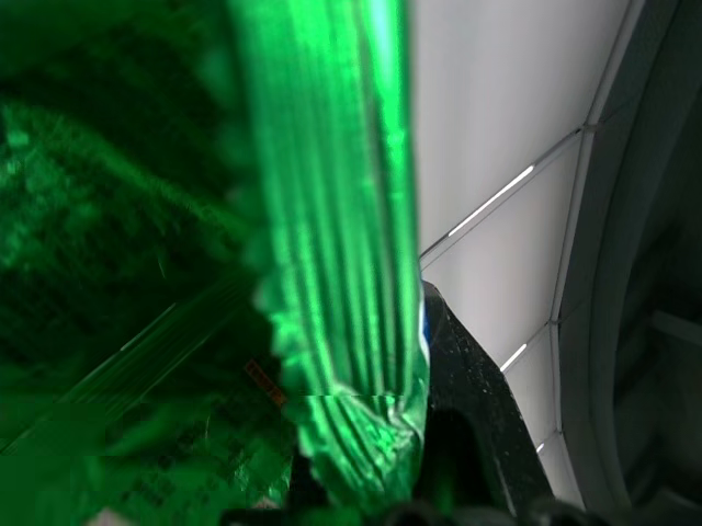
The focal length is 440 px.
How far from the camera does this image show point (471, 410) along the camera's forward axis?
0.223 feet

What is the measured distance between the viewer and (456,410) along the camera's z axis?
2.67 inches

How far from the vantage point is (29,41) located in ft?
0.377

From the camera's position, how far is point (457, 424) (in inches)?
2.60
